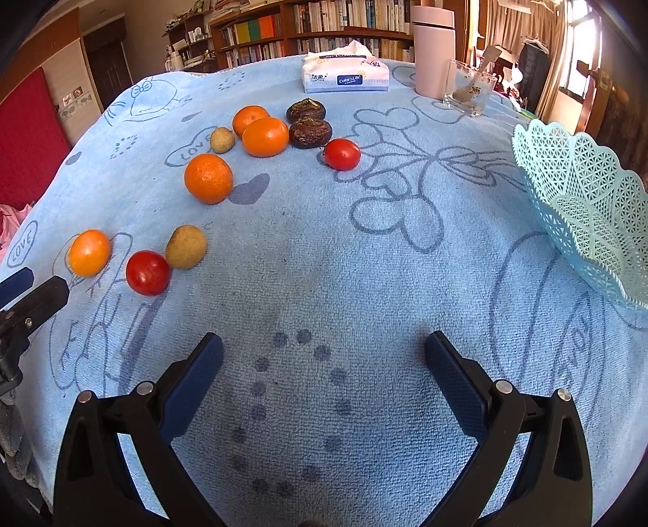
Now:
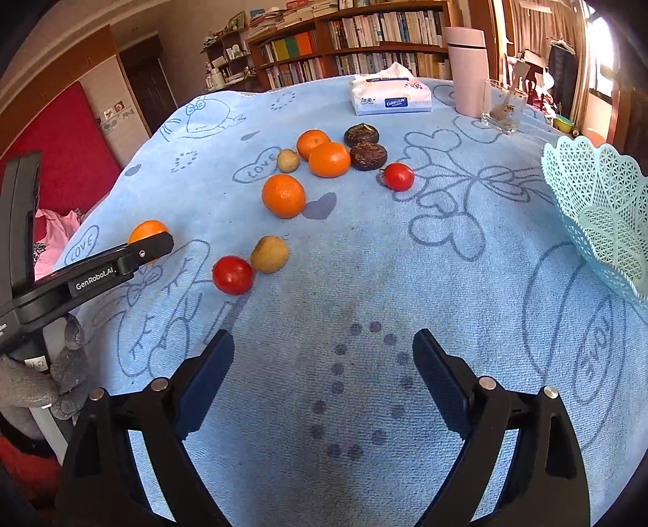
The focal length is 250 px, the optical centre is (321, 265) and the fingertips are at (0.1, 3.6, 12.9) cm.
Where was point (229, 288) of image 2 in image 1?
[143, 288]
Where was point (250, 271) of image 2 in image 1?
[166, 268]
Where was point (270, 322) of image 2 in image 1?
[185, 329]
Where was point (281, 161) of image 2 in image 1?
[214, 140]
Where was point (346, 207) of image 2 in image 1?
[279, 189]
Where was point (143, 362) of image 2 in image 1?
[71, 373]
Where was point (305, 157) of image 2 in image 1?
[239, 135]
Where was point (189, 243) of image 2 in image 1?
[114, 237]
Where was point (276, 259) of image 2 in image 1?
[191, 252]
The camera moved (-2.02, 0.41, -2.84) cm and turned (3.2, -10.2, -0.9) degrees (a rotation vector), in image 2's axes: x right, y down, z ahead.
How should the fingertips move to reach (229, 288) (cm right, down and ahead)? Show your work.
Same point in image 1: (143, 288)
Lens distortion: too large to triangulate
Depth by eye ≈ 16.4 cm
Right of the camera ≈ -6.3 cm
Down from the camera ≈ 1.6 cm
From the fingertips = (right, down, depth) - fingertips = (-6.3, 1.6, 16.4) - (0.1, 3.6, 12.9) = (-6.4, -2.0, 3.5) cm
If I closed now, would that point be between the fingertips? no
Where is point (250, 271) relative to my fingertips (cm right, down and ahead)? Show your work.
Same point in image 1: (166, 268)
Lens distortion: too large to triangulate
Depth by eye ≈ 17.3 cm
Right of the camera ≈ -5.1 cm
Down from the camera ≈ 0.4 cm
From the fingertips = (right, down, depth) - fingertips = (-5.1, 0.4, 17.3) - (0.1, 3.6, 12.9) = (-5.2, -3.2, 4.4) cm
If I closed now, would that point be between the fingertips? no
